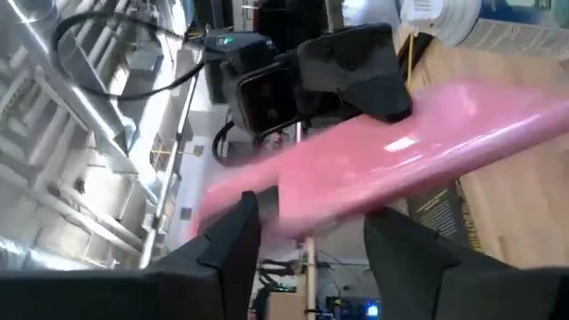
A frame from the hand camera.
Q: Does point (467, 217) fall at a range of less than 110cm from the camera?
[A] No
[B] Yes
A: B
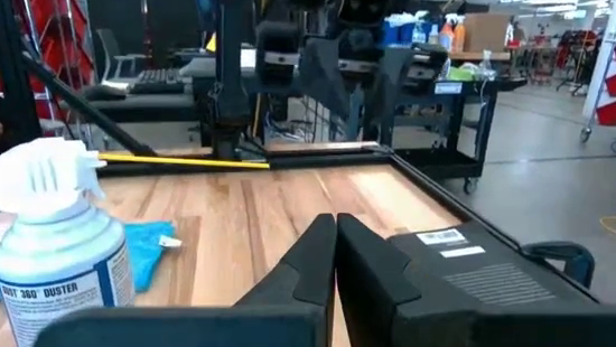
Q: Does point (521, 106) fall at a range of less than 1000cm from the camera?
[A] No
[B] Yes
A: B
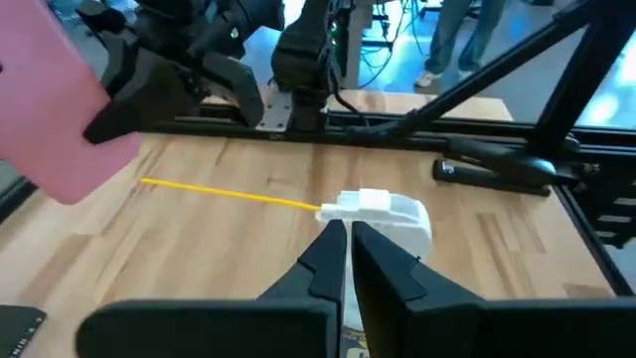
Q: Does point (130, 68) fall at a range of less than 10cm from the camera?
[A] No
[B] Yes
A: A
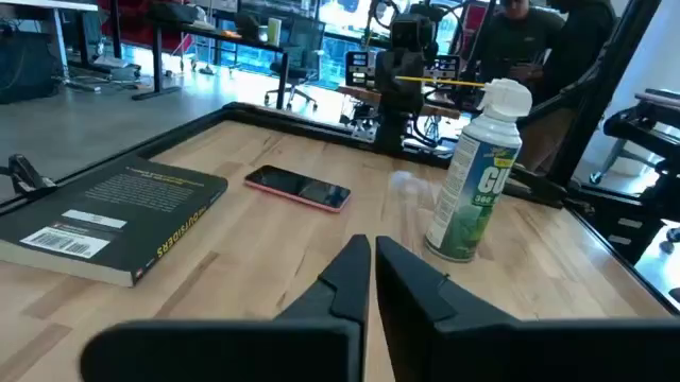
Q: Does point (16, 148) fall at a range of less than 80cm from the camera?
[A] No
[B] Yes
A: A
